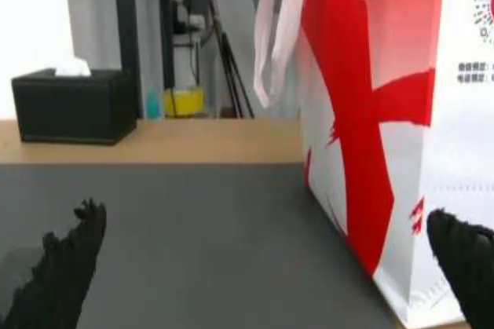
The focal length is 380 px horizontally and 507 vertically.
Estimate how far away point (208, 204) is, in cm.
52.3
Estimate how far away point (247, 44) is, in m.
2.987
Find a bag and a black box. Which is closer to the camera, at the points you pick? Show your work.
Bag: pixel (453, 52), depth ≈ 26.8 cm
Black box: pixel (58, 109), depth ≈ 72.5 cm
Comparison: 26.8 < 72.5
Closer to the camera: bag
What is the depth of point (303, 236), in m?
0.452
